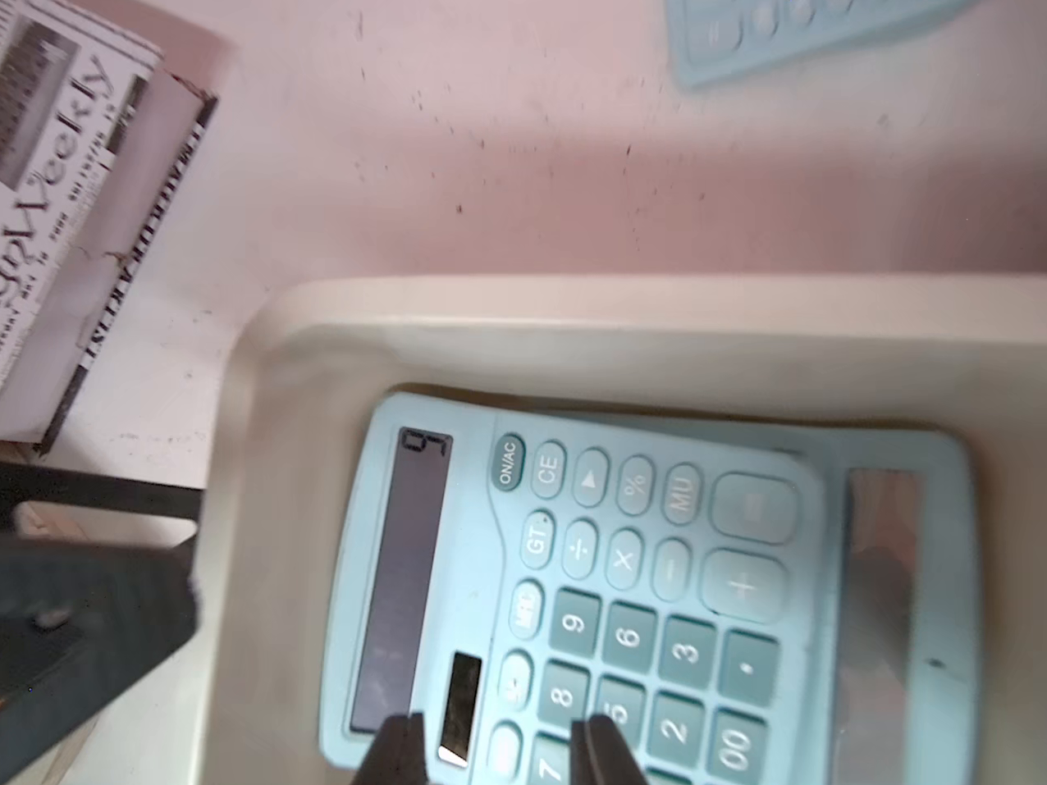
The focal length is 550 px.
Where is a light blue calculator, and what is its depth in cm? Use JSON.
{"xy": [717, 583], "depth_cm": 16.2}
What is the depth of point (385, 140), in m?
0.31
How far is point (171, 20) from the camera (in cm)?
37.1
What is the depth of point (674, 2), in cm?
26.0
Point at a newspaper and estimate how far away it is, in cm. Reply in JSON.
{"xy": [17, 145], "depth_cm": 34.0}
